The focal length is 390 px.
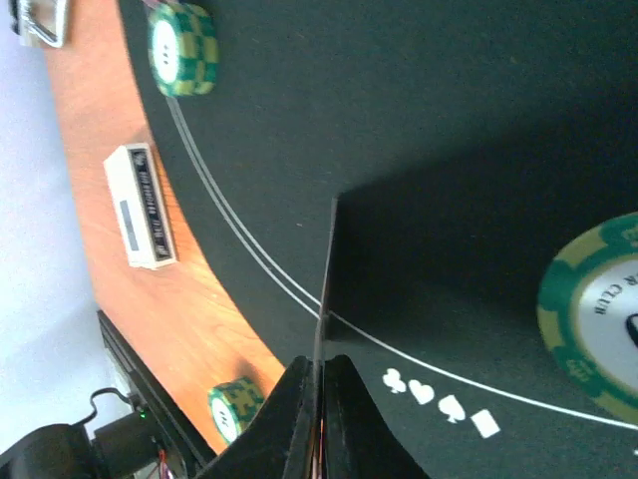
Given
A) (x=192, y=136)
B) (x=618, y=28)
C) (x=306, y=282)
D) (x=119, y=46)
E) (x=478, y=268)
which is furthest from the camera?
(x=119, y=46)

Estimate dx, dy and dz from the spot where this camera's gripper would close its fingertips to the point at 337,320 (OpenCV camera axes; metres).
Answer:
(0.006, -0.002, 0.059)

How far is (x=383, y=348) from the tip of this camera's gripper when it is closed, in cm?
4.8

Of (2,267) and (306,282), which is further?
(2,267)

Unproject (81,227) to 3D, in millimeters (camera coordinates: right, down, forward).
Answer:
(-359, -18, 583)

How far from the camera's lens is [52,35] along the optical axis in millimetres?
396

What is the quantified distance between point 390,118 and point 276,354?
0.442 feet

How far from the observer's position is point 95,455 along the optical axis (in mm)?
408

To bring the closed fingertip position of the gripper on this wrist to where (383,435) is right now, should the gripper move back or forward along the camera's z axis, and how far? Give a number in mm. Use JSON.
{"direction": "back", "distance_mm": 38}

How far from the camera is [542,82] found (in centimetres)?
8.2

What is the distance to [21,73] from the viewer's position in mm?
550

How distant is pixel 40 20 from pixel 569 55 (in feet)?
1.64

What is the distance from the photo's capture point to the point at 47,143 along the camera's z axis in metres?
0.58

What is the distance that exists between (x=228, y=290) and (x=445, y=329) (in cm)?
14.3

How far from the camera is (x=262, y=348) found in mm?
214

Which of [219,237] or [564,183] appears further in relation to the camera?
[219,237]

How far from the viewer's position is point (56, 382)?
2.161 feet

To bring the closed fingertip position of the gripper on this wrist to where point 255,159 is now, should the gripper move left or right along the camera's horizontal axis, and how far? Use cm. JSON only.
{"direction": "left", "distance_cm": 3.0}

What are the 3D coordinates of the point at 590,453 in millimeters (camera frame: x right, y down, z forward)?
(64, 51, 91)

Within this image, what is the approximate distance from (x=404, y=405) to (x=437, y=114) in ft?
0.32

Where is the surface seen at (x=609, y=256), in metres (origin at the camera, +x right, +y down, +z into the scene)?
(0.052, 0.003, 0.069)

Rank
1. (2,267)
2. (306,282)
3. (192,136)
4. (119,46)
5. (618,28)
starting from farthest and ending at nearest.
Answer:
(2,267) → (119,46) → (192,136) → (306,282) → (618,28)

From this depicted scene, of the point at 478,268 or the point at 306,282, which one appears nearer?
the point at 478,268

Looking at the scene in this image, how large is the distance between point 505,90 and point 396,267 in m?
0.06

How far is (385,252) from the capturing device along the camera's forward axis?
0.13 metres

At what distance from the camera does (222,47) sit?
0.17 metres

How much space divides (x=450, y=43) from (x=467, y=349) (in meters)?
0.08
